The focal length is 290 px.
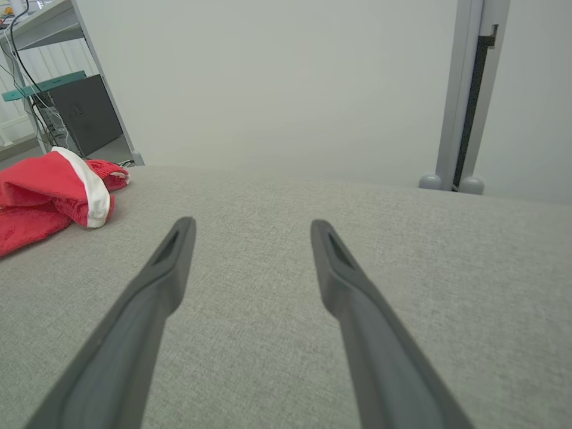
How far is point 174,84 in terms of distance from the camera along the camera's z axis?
0.769 metres

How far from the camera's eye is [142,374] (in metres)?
0.059

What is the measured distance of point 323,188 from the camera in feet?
1.228

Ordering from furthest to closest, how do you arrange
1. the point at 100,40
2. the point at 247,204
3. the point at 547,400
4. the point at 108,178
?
1. the point at 100,40
2. the point at 108,178
3. the point at 247,204
4. the point at 547,400

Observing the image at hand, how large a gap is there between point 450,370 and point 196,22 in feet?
2.525

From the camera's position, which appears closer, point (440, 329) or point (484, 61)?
point (440, 329)

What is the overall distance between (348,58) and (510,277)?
1.559 feet

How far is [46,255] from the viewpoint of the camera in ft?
1.028

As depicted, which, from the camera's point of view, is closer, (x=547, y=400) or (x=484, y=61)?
(x=547, y=400)

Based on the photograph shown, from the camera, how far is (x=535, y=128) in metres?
0.491

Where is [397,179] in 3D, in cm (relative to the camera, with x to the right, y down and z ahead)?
(23.4, -7.5, 63.8)

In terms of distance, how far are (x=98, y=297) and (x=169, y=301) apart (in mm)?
225

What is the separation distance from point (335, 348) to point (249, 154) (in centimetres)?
66.1

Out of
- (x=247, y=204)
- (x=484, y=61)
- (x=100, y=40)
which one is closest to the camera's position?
(x=247, y=204)

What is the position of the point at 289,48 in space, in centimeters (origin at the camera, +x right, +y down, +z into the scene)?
(0.7, -33.7, 58.6)

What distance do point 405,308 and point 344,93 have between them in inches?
19.35

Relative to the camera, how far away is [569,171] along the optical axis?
50.1 centimetres

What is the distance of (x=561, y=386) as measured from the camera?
6.14 inches

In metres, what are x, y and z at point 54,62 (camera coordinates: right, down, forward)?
(-1.867, -1.236, 2.110)

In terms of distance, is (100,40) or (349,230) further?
(100,40)

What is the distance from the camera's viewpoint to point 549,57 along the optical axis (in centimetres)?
43.6

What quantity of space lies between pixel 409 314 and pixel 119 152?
193.3 cm

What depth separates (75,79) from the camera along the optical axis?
1.632m
